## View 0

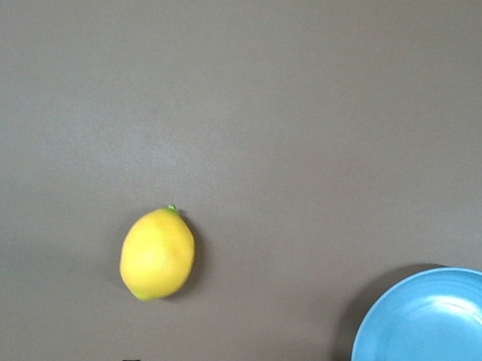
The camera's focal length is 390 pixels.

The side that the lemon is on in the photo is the left.
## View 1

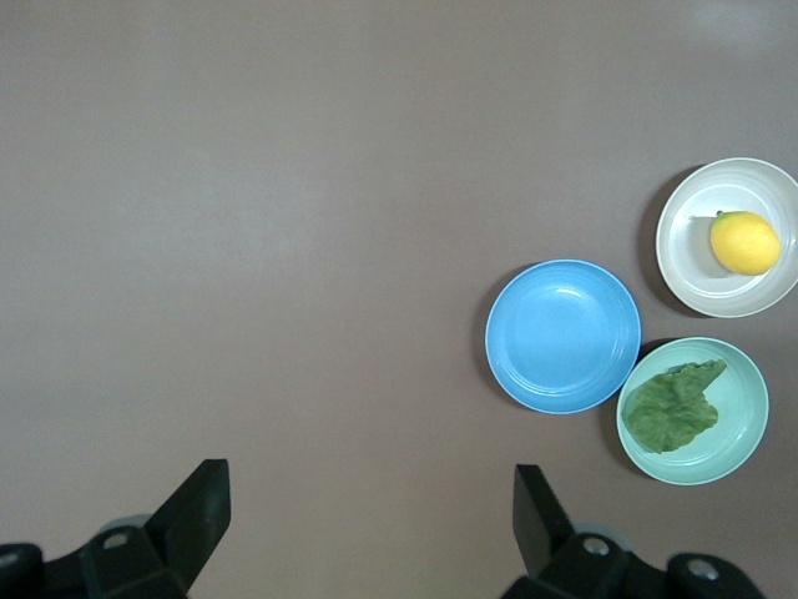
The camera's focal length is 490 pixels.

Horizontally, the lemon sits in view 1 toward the right.
